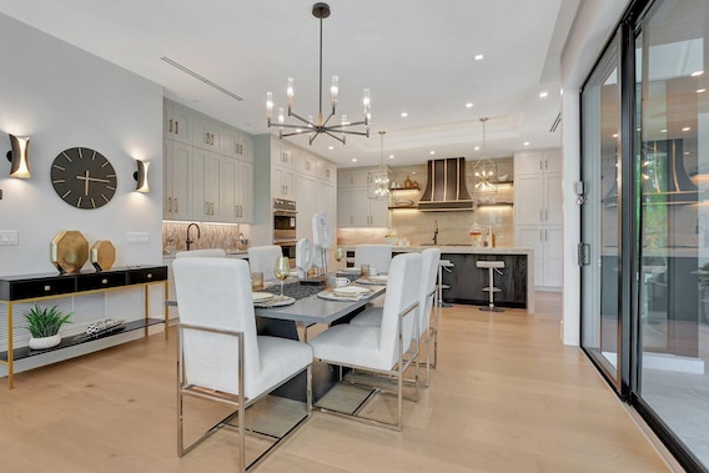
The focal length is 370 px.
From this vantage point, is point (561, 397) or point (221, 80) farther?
point (221, 80)

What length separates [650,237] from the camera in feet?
7.55

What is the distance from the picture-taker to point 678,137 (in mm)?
2059

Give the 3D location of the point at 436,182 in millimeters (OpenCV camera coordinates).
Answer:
(1763, -1166, 8008)

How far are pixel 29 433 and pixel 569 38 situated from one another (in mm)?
4961

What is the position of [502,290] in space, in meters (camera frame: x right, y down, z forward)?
(2.23, 0.81, 5.61)

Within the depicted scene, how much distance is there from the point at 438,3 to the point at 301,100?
7.53 feet

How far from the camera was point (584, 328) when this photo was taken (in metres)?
3.63

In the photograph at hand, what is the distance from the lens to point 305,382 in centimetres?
247

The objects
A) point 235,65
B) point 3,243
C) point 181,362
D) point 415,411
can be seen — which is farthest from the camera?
point 235,65

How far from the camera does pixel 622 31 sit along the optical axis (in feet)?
8.07

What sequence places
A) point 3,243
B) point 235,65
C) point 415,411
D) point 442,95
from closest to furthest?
point 415,411
point 3,243
point 235,65
point 442,95

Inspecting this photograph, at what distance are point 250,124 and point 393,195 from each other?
164 inches

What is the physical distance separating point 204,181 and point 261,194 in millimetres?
1160

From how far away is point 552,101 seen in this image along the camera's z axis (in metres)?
4.81

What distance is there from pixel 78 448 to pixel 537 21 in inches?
168

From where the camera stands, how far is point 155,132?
4123 mm

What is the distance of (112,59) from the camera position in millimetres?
3568

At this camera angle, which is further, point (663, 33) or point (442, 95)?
point (442, 95)

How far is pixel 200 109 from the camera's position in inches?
196

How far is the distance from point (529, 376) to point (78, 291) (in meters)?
3.81

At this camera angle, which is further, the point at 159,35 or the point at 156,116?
the point at 156,116

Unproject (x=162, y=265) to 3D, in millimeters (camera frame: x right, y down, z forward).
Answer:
(-2191, 327, 4124)
